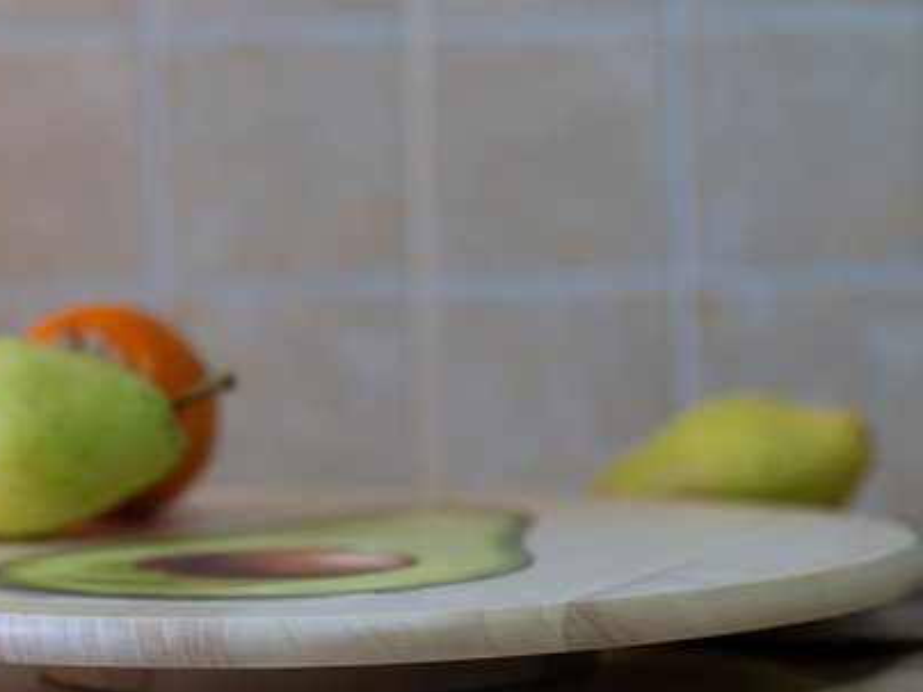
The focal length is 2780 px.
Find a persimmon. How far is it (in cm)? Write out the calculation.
Position in the image: (156, 366)
Edge pixels: (94, 304), (206, 464)
Span in pixels = sqrt((206 - 94)^2 + (464 - 304)^2) = 195 px
Real span ≈ 6.2 cm
Distance = focal length * real span / span in pixels = 2780 * 6.2 / 195 = 88.4 cm
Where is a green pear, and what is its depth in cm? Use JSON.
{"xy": [10, 439], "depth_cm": 80.4}
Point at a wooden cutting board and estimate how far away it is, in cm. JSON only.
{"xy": [320, 594], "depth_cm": 68.7}
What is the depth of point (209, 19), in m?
1.116
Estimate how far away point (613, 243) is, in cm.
111.3
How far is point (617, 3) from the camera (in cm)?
111.3
